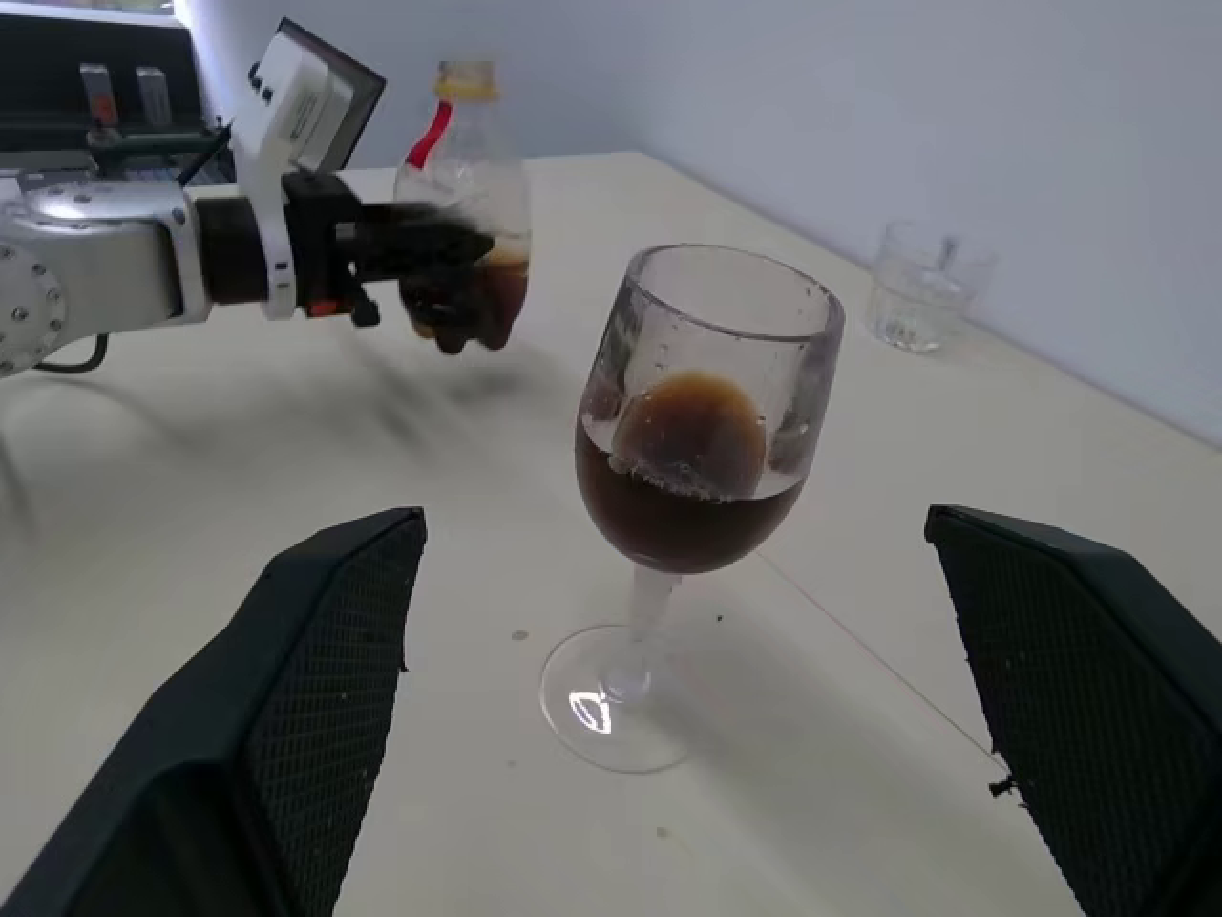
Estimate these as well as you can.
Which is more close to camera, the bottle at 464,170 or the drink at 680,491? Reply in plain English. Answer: Of the bottle at 464,170 and the drink at 680,491, the one in front from the camera's view is the drink.
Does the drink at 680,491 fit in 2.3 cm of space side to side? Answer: no
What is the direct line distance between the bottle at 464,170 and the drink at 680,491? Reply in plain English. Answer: As the crow flies, the bottle at 464,170 to the drink at 680,491 is 241 mm.
